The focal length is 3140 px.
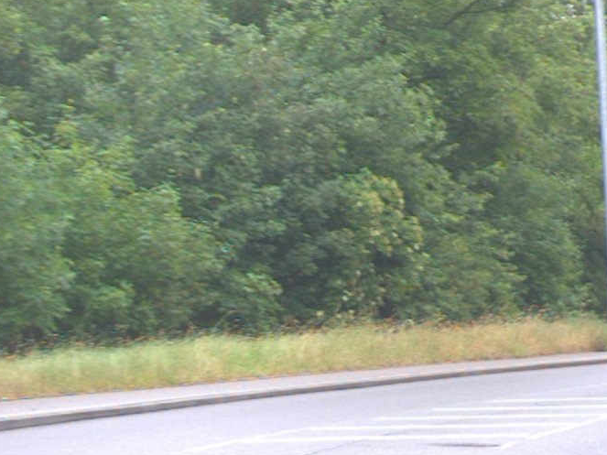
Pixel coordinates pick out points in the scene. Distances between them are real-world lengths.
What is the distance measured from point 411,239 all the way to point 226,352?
14.0 m

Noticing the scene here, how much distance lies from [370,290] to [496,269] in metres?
6.51

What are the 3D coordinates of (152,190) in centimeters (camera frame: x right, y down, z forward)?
(-281, -68, 5842)

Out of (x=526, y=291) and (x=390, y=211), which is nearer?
(x=390, y=211)

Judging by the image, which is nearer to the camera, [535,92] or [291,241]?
[291,241]

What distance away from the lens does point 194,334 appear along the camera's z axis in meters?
61.7

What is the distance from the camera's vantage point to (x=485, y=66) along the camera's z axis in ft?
248

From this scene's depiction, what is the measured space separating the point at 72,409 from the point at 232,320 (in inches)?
1003

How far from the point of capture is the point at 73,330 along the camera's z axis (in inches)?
2153

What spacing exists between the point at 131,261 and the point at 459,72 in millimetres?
19812

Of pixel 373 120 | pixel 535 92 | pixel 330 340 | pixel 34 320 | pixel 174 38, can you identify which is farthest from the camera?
pixel 535 92

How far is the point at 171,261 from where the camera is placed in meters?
58.6

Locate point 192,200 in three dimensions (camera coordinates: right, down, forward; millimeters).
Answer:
(-2066, -491, 58622)

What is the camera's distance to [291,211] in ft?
213

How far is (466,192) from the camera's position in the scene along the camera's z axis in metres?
74.0

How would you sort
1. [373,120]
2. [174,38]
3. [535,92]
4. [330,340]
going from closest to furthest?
[330,340] < [174,38] < [373,120] < [535,92]

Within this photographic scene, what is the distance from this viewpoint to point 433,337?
6516 centimetres

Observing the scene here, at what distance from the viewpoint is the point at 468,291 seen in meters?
70.7

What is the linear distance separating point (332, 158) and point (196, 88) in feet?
10.4

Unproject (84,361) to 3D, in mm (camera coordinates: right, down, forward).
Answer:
(-3363, 2044, 48150)

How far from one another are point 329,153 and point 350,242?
1.94 metres

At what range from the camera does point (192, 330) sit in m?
61.8
